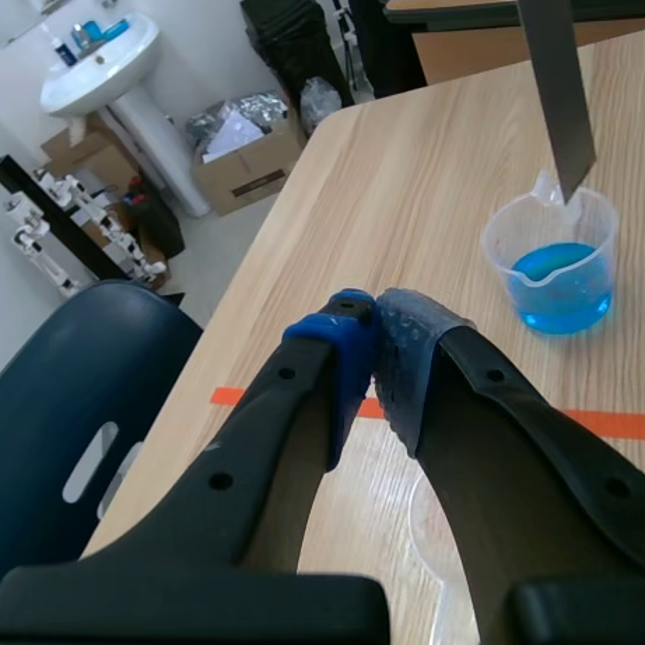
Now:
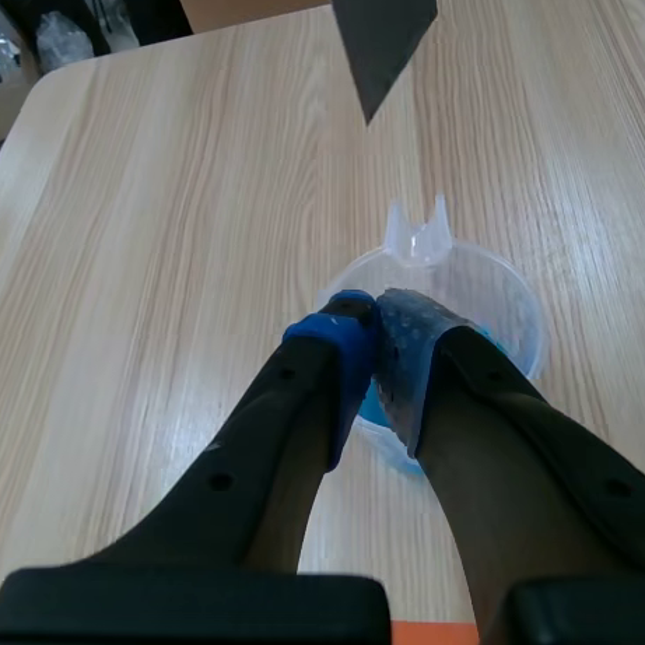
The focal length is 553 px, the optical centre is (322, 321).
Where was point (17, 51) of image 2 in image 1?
[285, 108]
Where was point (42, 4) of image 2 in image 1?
[308, 72]
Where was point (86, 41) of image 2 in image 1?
[336, 97]
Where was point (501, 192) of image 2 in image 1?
[638, 178]
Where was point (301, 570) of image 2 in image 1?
hidden
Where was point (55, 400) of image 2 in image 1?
[326, 297]
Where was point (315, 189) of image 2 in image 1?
[504, 180]
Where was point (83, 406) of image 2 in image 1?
hidden
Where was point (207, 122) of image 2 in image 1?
[435, 141]
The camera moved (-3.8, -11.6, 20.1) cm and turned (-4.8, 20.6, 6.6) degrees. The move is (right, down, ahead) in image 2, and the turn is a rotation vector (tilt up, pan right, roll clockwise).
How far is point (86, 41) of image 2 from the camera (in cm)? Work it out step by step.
Same point in image 1: (336, 97)
Lens distortion: small
Without the rotation = (336, 97) rotated by (4.8, -20.6, -6.6) degrees = (94, 35)
Disparity in x = 94 - 86 = 8 px, too small to triangulate
Estimated depth: about 197.1 cm
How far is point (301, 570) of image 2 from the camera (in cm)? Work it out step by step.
Same point in image 1: hidden, so can't triangulate
Estimated depth: about 26.5 cm
